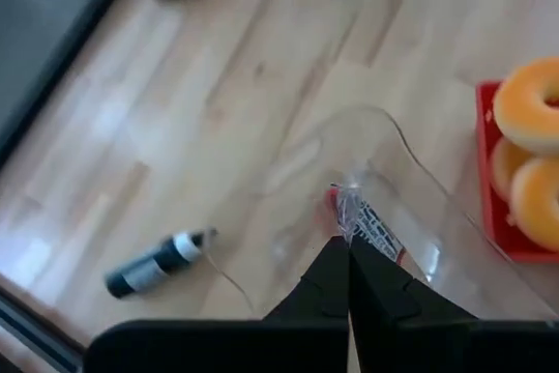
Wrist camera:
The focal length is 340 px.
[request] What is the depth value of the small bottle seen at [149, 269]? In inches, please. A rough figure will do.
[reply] Approx. 13in.
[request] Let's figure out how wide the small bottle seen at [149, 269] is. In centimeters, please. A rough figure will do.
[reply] Approx. 3cm.
